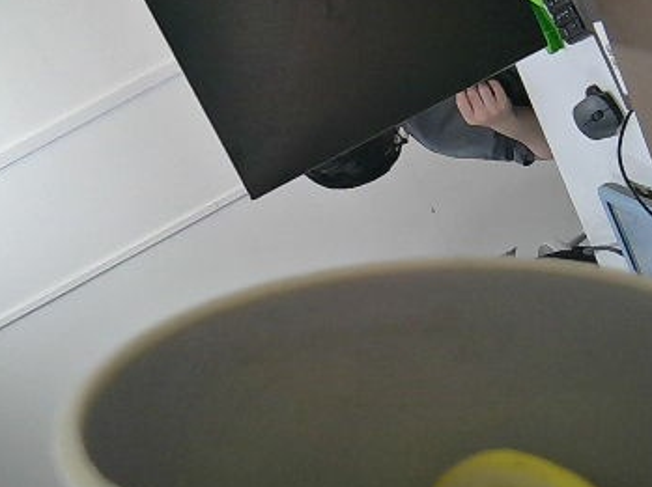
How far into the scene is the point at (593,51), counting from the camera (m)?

It's about 1.093 meters away.

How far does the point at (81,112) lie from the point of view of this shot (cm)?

252.3 centimeters.

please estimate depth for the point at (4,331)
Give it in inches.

Roughly 104.8 inches.

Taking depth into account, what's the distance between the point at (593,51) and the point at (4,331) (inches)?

That's roughly 83.0 inches.

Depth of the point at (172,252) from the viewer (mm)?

That's 2685 millimeters.

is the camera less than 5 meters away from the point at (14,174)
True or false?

true

